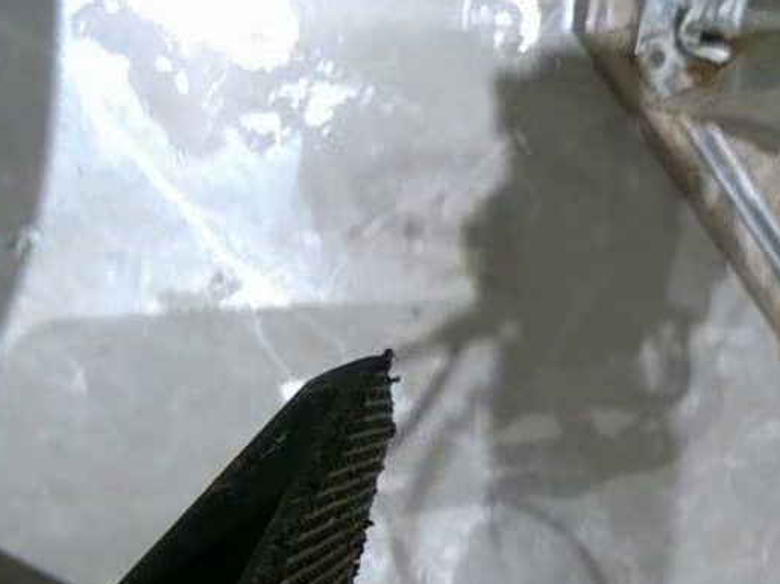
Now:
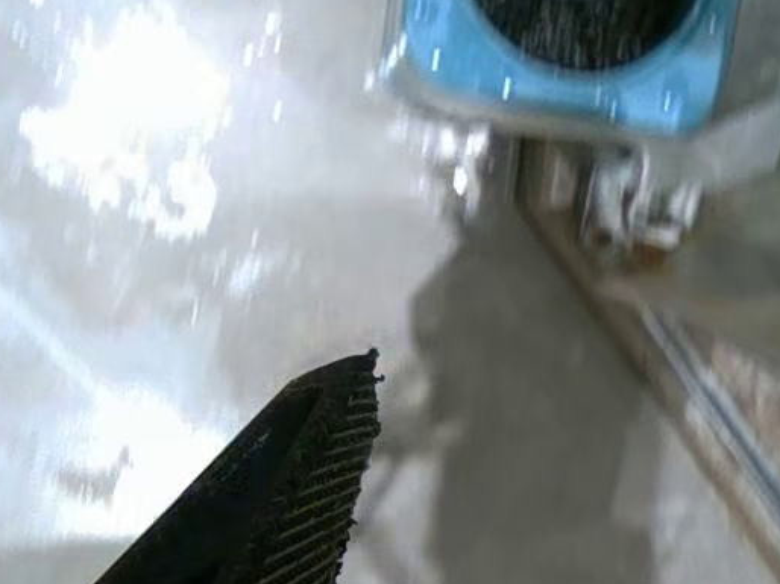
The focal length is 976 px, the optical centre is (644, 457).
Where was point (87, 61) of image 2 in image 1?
out of view
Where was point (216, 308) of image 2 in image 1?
[297, 135]
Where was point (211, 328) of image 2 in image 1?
[293, 154]
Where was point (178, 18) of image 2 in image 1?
out of view
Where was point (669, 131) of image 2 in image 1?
out of view
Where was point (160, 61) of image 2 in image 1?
out of view
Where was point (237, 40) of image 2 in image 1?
out of view
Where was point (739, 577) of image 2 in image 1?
out of view
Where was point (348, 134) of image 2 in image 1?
out of view
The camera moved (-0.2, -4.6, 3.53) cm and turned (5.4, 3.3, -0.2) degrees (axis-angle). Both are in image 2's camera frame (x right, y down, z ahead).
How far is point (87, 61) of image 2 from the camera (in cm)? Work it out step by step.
Same point in image 1: out of view, so can't triangulate
Estimated depth ≈ 39.9 cm
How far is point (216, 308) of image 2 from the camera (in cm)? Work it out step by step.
Same point in image 1: (297, 135)
Lens distortion: small
Corrected for the turn = (297, 135) rotated by (-5.4, -3.3, 0.2) degrees = (243, 227)
Disparity in y = 227 - 308 = -81 px
Pixels from centre = 227 - 457 = -230 px
Depth = (focal length * move down - pixels from centre * move ahead) / disparity = (976 * (-4.6) - (-230) * 3.53) / (-81) = (-4489.6 - (-811.9)) / (-81) = -3677.7 / (-81) = 45.4 cm
